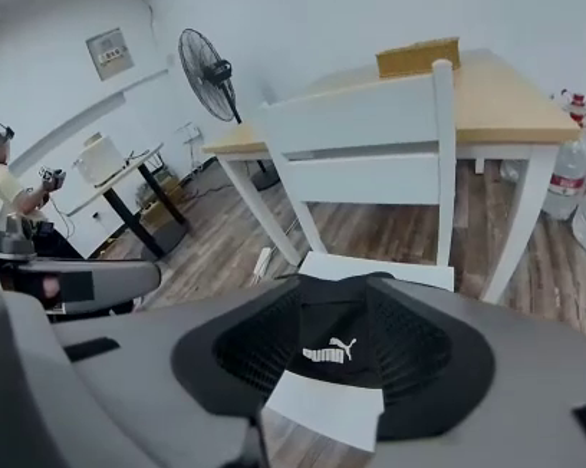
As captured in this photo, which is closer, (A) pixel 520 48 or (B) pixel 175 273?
(A) pixel 520 48

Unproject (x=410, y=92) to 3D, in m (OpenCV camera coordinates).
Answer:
(0.165, -0.198, 0.236)

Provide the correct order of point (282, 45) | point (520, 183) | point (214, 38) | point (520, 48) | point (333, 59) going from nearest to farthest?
point (520, 183)
point (520, 48)
point (333, 59)
point (282, 45)
point (214, 38)

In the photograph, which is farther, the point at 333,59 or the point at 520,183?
the point at 333,59

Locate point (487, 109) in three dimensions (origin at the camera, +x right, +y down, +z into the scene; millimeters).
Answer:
(341, -202, 244)

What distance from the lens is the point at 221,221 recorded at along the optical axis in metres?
1.958

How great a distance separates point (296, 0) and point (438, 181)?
5.567ft

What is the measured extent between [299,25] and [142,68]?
2.442 m

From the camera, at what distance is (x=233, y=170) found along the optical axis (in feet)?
2.717

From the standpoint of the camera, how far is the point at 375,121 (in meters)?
0.297

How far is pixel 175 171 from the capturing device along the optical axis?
10.081 ft

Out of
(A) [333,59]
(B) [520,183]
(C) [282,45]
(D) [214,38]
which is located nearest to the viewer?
(B) [520,183]

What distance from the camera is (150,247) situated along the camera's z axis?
1988 mm

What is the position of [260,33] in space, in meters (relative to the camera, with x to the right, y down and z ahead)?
(-0.355, -1.639, 1.353)

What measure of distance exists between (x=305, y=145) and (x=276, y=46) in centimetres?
166.6

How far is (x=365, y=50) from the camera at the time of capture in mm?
1042

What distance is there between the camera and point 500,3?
1.208 feet

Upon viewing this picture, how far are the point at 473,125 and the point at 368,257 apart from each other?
36.06 inches

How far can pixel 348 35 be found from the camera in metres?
1.016

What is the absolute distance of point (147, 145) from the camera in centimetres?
268.0

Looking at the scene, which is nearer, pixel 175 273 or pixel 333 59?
pixel 333 59

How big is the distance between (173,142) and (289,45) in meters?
2.360

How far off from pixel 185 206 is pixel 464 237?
2.714 metres
